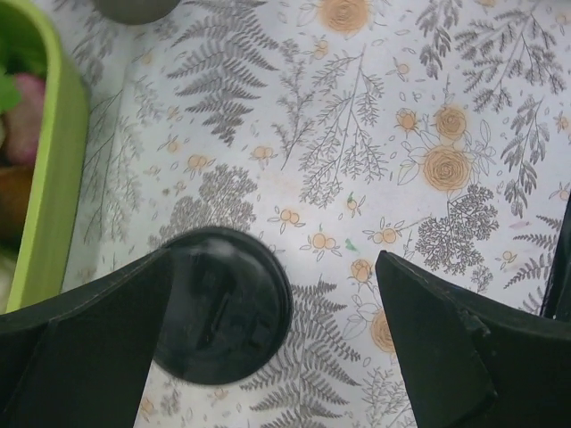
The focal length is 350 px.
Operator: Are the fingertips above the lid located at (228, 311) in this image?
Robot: yes
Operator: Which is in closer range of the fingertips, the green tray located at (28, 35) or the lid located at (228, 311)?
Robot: lid
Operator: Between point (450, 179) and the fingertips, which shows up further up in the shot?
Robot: point (450, 179)
